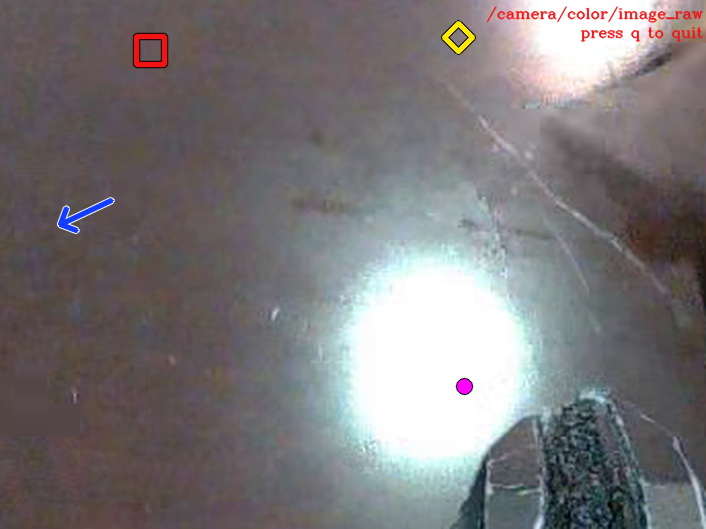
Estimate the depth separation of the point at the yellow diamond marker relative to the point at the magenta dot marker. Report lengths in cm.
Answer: About 4.8cm.
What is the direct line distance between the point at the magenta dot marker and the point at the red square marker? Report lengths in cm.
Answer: About 10.3cm.
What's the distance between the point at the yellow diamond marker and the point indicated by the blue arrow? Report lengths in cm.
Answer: About 9.5cm.
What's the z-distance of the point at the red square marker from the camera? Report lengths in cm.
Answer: About 19.3cm.
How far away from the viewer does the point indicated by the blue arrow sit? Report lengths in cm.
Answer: About 16.8cm.
